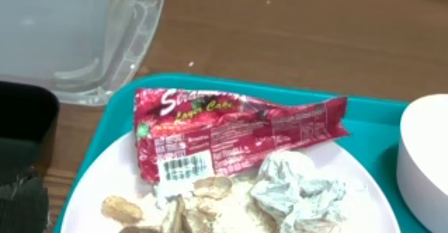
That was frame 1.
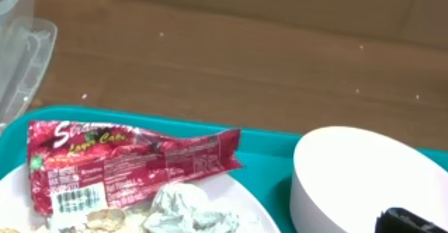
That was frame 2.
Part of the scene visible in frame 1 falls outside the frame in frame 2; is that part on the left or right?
left
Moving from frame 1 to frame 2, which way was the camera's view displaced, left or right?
right
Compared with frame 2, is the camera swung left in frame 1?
yes
